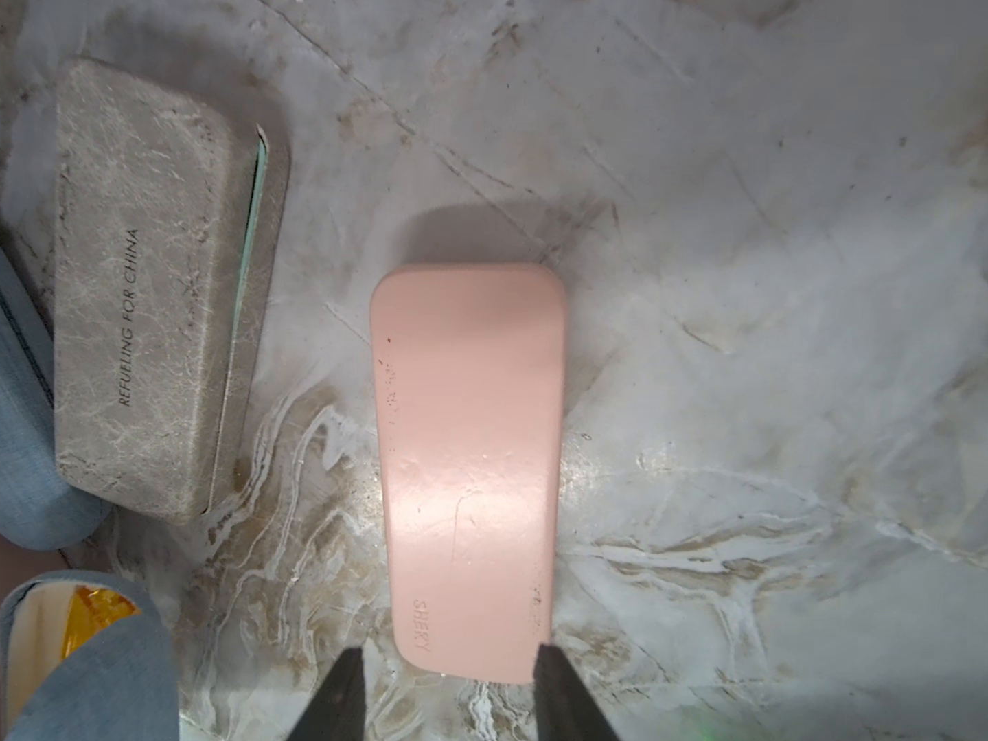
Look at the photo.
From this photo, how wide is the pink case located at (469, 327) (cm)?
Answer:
About 6.7 cm across.
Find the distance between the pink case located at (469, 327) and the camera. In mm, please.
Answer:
Around 157 mm.
